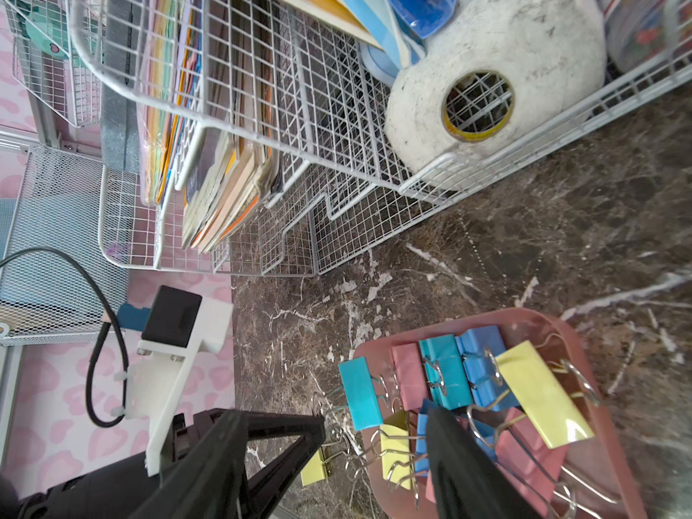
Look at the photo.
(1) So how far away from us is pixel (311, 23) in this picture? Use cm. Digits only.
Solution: 19.8
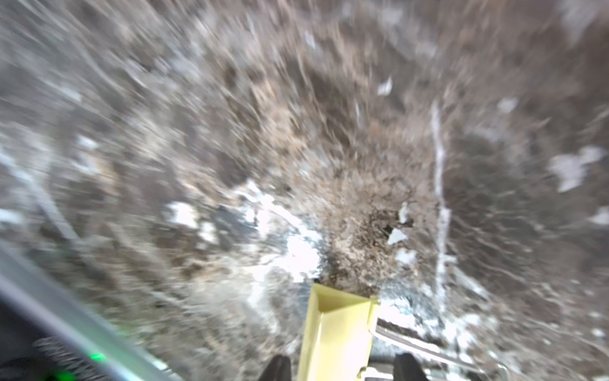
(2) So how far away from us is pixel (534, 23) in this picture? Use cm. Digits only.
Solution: 10.3
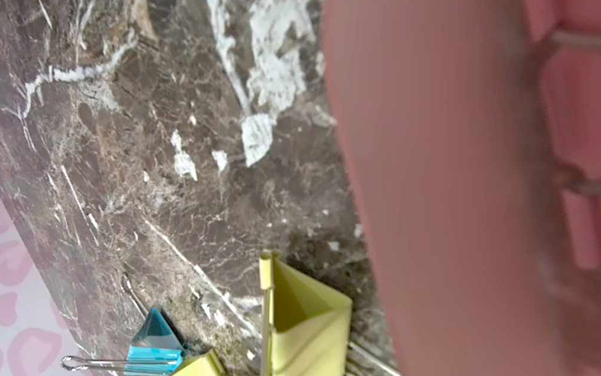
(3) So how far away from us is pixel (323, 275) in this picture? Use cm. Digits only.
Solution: 12.8
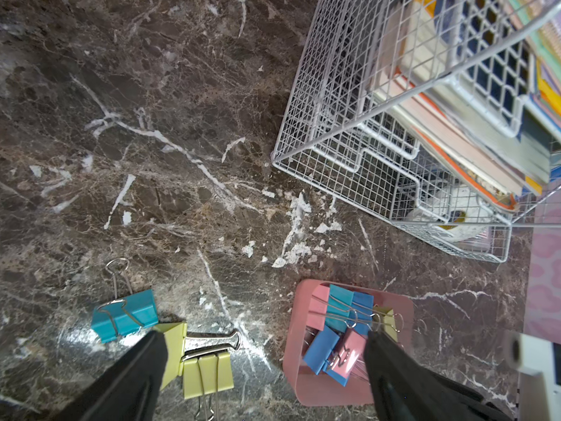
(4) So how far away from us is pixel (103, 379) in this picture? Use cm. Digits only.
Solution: 6.4
